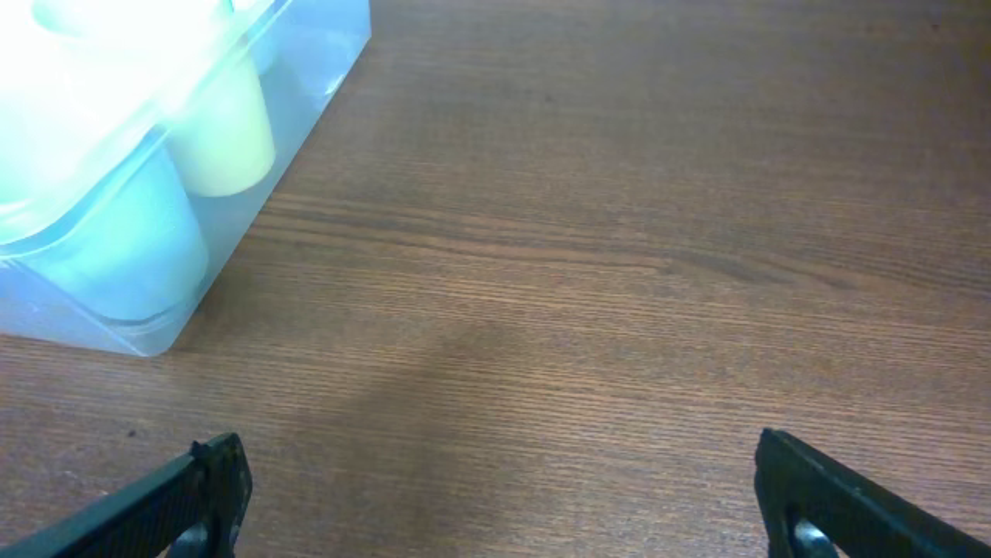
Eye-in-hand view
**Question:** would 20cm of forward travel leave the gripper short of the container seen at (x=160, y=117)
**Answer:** no

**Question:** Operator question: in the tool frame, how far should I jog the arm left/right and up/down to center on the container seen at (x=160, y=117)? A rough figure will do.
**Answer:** left 12cm, up 5cm

